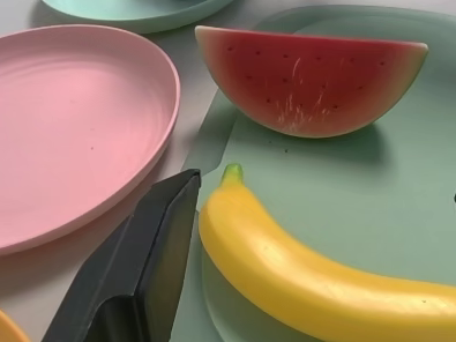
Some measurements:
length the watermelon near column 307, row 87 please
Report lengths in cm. Around 11.4 centimeters.
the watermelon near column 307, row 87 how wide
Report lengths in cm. Around 6.2 centimeters.
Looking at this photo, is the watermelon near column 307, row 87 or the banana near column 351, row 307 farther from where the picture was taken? The watermelon.
